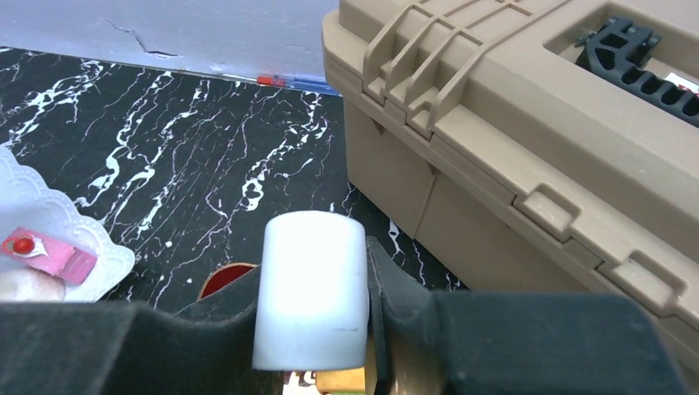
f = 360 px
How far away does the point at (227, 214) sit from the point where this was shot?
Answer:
approximately 14.9 inches
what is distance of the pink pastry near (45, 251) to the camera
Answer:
approximately 12.0 inches
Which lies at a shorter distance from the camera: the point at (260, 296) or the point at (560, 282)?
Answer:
the point at (260, 296)
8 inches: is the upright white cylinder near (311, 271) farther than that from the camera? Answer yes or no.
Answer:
no
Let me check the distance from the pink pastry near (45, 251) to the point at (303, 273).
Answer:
approximately 13.1 inches
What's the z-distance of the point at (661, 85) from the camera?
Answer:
approximately 6.9 inches
